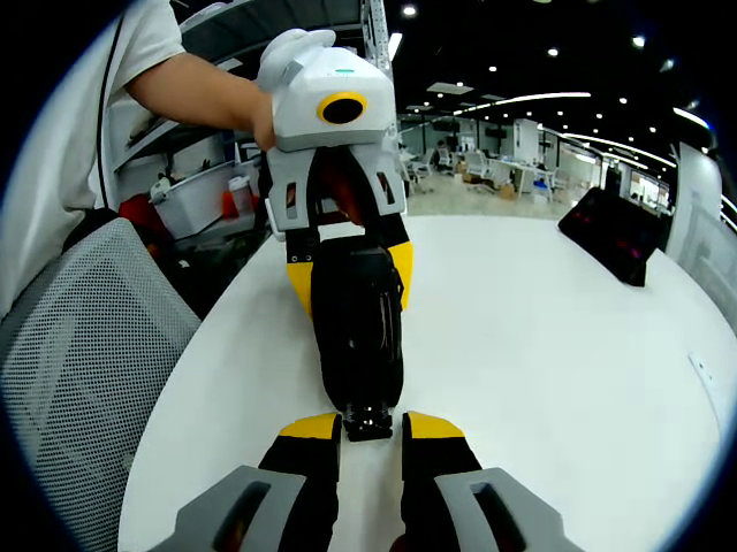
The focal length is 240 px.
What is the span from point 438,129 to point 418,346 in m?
5.897

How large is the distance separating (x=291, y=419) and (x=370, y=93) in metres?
0.200

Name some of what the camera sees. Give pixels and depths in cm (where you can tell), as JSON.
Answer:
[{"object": "grey mesh chair", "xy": [70, 335]}, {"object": "black tape measure", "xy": [358, 322], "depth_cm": 11.7}]

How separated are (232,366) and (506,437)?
8.36 inches

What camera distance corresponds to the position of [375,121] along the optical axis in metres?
0.120

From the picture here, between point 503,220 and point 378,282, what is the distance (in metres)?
0.433

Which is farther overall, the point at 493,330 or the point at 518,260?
the point at 518,260

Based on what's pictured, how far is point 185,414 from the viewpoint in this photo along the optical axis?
0.432ft

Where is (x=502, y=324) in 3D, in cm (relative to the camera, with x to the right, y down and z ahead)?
(11.5, 2.9, 19.2)

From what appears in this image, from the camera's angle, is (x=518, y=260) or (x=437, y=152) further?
(x=437, y=152)

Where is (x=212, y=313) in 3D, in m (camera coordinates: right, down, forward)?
(-0.189, 0.025, 0.244)

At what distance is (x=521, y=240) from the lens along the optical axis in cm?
34.0

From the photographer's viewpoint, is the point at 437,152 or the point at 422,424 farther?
the point at 437,152

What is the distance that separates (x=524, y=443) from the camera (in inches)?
4.12

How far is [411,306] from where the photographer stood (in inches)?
8.97

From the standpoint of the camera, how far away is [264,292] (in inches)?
10.70

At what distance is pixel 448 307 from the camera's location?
0.721 feet

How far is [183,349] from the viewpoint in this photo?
8.22 inches
